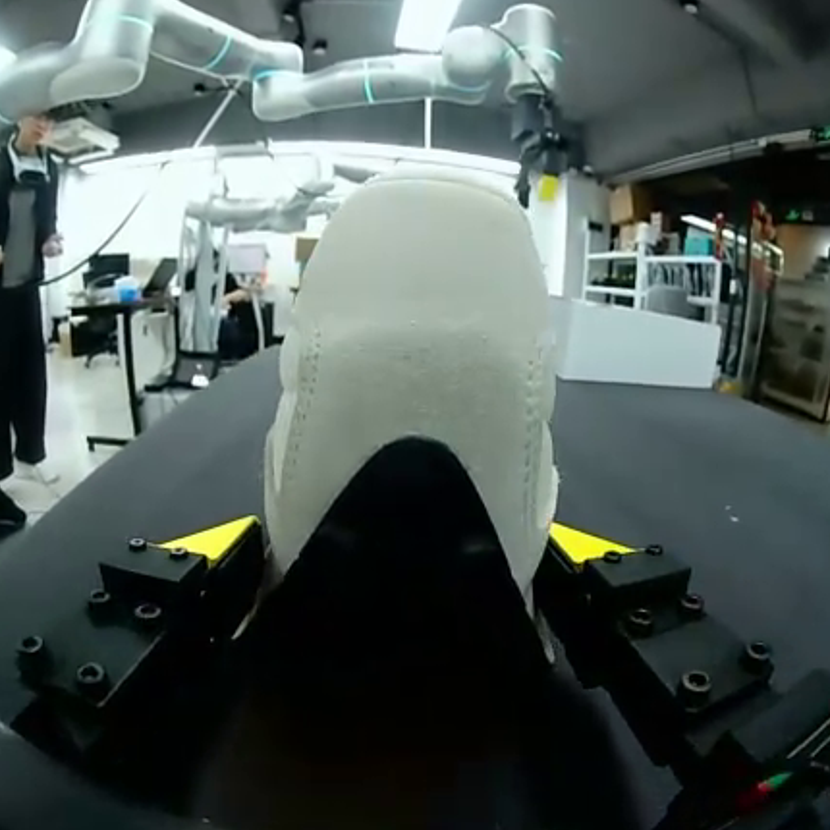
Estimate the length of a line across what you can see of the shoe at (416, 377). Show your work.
Actual span ≈ 5.7 cm
Endpoints: (280, 360), (552, 394)
Apparent span = √((552 - 280)² + (394 - 360)²) = 274 px
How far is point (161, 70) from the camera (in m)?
2.941
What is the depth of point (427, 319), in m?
0.074
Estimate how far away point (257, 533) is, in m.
0.102
